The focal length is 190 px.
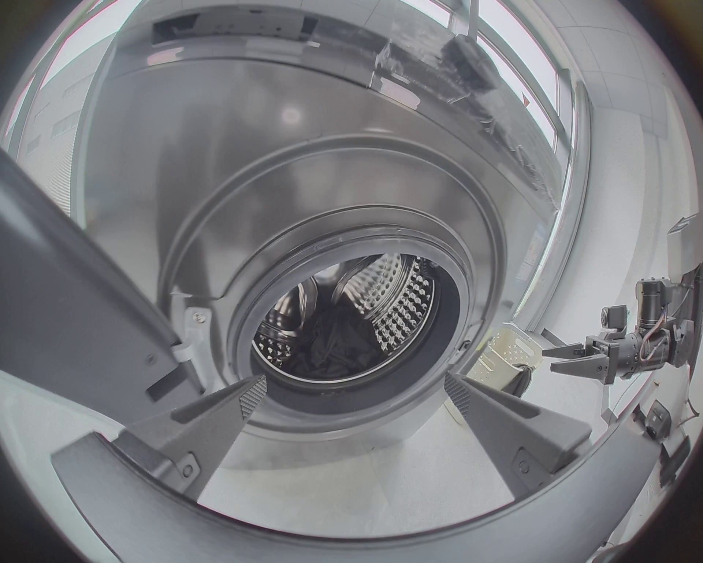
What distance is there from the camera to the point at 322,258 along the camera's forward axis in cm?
14.7

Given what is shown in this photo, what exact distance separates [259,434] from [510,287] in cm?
48.2

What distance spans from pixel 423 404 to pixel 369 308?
1.051 ft

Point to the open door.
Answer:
(66,294)

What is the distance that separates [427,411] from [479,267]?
1.276 ft

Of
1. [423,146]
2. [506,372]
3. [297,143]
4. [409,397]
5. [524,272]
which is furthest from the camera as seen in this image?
[506,372]

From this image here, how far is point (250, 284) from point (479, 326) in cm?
34.6

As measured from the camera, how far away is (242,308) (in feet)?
0.484

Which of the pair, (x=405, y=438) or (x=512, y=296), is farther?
(x=405, y=438)

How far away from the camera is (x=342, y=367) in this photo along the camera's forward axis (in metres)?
0.390

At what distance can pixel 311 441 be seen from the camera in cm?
29.2

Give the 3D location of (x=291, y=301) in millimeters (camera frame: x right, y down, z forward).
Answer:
(-154, 52, 479)

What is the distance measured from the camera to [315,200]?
128 mm

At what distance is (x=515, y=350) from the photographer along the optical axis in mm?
701

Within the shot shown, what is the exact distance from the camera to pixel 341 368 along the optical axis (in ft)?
1.265

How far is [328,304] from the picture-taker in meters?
0.503

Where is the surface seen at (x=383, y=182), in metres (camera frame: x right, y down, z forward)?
(0.025, -0.076, 0.135)

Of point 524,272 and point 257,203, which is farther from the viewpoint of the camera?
point 524,272
